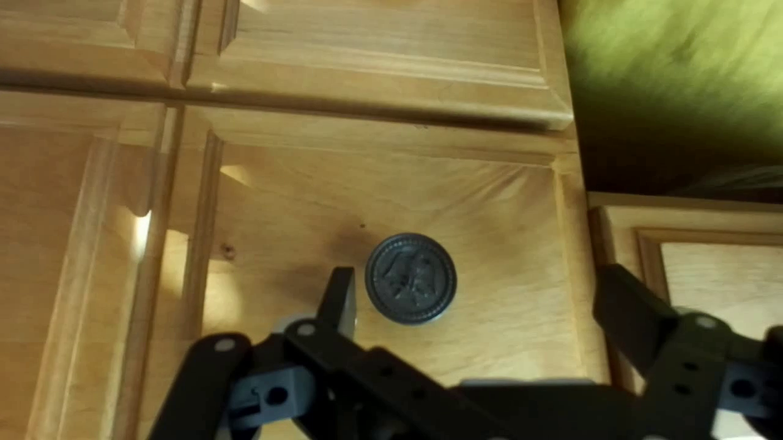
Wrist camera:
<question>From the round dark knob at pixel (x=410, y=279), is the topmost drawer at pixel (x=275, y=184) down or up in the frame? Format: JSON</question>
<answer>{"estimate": "up"}</answer>
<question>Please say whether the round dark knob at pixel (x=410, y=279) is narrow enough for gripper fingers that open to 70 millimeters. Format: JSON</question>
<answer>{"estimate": true}</answer>
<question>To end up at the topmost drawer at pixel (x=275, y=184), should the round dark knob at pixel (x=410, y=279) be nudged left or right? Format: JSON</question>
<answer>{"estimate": "left"}</answer>
